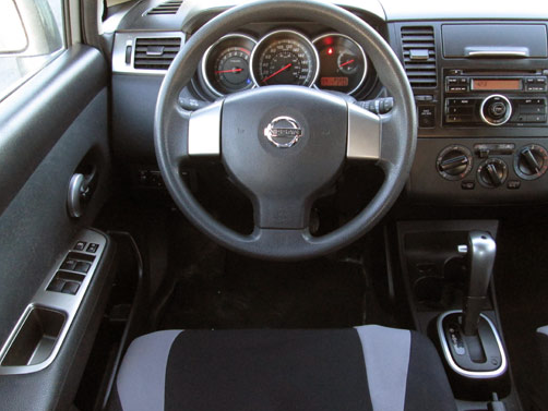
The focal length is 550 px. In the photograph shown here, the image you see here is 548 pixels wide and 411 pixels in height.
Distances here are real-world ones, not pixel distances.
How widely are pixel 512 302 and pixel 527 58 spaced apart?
2.89 ft

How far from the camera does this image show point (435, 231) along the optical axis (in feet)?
5.76

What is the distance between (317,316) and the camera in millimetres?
1977

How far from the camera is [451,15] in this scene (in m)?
1.47

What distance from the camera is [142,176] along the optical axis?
5.52 feet

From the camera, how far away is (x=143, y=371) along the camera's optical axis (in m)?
1.12

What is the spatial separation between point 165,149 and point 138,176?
54cm

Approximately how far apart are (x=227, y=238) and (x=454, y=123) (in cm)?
70

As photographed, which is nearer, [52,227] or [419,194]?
[52,227]

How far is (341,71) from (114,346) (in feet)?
3.24

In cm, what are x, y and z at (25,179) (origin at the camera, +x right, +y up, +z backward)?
(-49, 5, -109)

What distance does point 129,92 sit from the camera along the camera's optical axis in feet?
5.06

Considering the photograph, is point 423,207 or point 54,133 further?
point 423,207

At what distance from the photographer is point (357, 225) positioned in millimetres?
1191

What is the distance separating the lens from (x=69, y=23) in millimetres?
1486

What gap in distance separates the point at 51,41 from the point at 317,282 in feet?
3.97

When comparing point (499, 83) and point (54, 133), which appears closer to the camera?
point (54, 133)

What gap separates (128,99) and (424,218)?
0.96 metres

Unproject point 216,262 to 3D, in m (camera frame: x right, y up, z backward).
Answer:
(-0.22, -0.22, -2.09)

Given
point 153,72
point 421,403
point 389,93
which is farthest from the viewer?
point 153,72

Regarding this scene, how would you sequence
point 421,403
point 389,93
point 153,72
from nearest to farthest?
1. point 421,403
2. point 389,93
3. point 153,72

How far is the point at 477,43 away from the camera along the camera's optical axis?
4.75ft

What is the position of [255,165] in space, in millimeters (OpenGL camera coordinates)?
(-39, 88, -1202)
